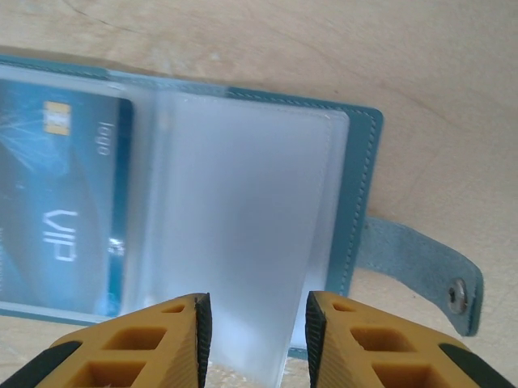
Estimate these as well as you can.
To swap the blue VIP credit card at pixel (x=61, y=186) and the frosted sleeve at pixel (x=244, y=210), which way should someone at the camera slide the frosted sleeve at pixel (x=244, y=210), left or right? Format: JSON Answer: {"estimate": "left"}
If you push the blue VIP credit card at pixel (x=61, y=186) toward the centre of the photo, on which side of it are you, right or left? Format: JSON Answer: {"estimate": "left"}
